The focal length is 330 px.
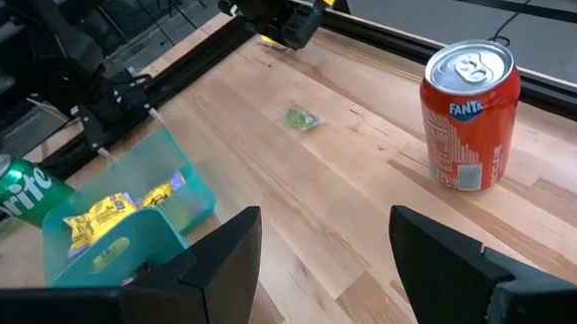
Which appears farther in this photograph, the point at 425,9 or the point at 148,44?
the point at 148,44

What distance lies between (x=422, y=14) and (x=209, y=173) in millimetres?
1948

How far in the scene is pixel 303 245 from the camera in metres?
0.326

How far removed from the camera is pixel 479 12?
174.2cm

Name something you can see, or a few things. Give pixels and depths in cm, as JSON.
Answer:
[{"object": "small green sweet", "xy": [300, 118], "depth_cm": 43.9}, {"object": "red Fanta can", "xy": [470, 113], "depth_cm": 21.5}]

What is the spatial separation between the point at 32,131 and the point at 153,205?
10.540 feet

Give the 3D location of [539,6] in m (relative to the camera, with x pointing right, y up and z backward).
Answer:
(1.276, 0.792, -1.601)

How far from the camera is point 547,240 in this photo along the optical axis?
24.7 centimetres

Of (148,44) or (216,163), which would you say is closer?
(216,163)

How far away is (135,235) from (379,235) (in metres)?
0.245

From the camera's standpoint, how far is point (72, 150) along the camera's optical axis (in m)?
0.591

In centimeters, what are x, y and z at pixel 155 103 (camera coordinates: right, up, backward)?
(-23.9, 10.4, -59.0)

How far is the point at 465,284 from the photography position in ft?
0.211

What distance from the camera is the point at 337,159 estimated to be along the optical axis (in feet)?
1.227

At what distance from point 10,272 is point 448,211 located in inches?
23.04

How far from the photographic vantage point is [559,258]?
23.7 centimetres

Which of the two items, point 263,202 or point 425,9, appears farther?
point 425,9

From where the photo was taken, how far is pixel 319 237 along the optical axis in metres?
0.324
